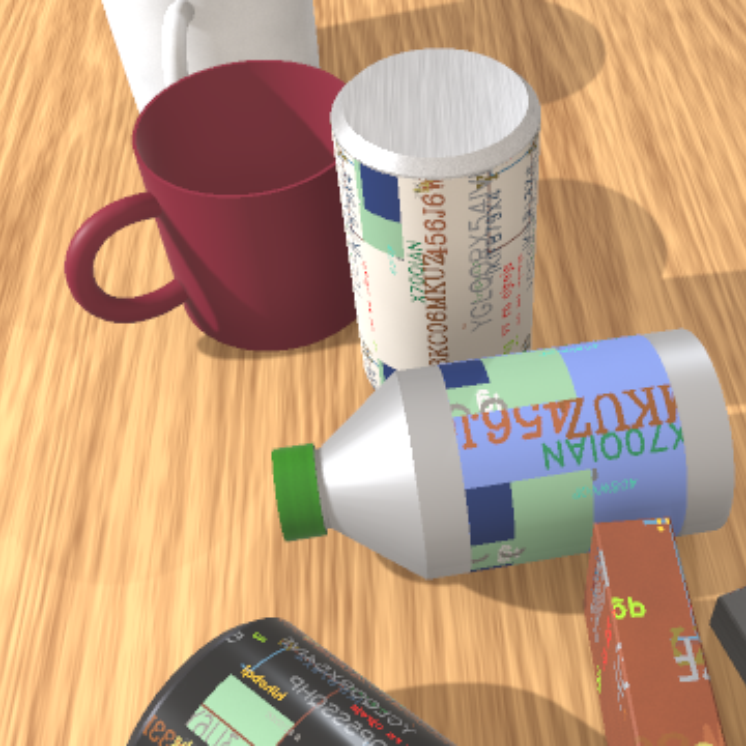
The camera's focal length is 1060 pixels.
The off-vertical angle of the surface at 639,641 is 90°.
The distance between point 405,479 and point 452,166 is 9 cm.
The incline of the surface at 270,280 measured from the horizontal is 89°.
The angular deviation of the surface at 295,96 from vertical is 0°.
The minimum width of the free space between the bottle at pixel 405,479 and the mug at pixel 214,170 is 7 cm.
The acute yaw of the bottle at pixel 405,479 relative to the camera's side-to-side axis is 7°.
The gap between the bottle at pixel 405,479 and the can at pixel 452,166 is 1 cm.
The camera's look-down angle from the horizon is 49°.
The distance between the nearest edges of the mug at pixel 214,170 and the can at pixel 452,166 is 1 cm.
